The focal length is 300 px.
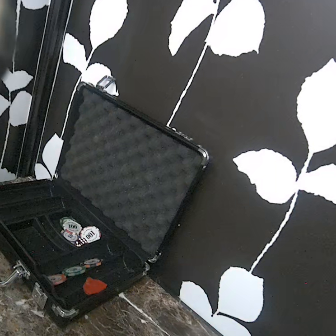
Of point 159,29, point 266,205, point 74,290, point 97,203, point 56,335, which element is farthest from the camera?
point 97,203

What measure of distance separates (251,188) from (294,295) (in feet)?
0.546

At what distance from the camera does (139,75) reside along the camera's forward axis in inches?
23.33

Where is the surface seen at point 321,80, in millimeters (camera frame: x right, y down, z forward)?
(191, -104, 480)

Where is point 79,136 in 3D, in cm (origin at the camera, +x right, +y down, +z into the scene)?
(-19.1, -6.3, 63.7)

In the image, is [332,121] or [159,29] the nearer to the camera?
[332,121]

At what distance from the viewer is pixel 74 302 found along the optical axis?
1.307 feet

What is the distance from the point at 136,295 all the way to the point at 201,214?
0.176 m

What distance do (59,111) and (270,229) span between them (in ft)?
1.603

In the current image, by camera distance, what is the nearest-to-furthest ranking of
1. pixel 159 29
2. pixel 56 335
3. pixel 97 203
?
pixel 56 335, pixel 159 29, pixel 97 203

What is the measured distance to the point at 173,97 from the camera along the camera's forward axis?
57.0 cm

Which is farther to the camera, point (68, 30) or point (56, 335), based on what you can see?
point (68, 30)

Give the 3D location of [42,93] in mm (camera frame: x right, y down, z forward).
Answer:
(-291, -162, 670)

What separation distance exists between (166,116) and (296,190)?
23.2 centimetres

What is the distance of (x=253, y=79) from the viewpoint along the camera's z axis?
1.686ft

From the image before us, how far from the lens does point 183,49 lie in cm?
55.4

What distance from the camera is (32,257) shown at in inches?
16.14

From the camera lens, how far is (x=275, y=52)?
1.635 feet

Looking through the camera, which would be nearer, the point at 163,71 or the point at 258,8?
the point at 258,8

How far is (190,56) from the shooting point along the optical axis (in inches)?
21.63

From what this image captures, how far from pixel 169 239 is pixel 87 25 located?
435 mm

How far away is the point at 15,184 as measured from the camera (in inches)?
21.68

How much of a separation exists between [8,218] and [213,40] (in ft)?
1.412
